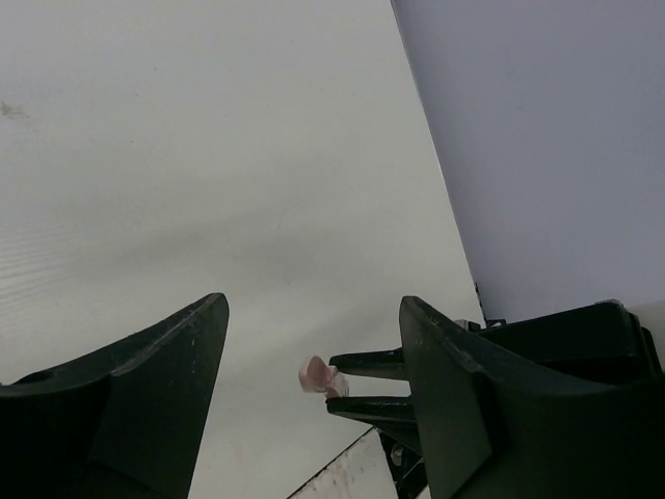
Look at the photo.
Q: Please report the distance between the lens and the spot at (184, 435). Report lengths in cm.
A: Approximately 10.6 cm
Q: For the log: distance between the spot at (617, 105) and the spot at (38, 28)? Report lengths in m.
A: Approximately 0.714 m
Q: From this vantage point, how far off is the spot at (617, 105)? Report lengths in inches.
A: Approximately 23.0 in
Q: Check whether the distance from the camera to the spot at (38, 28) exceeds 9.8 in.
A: Yep
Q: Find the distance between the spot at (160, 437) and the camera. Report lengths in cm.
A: Approximately 9.1 cm
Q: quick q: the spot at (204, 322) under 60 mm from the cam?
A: Nope
